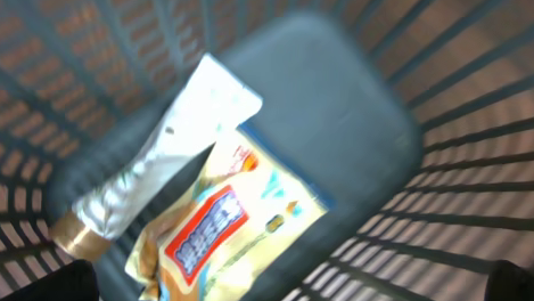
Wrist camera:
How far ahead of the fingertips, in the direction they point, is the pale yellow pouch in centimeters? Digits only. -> 19.8
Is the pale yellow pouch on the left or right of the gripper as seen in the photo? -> left
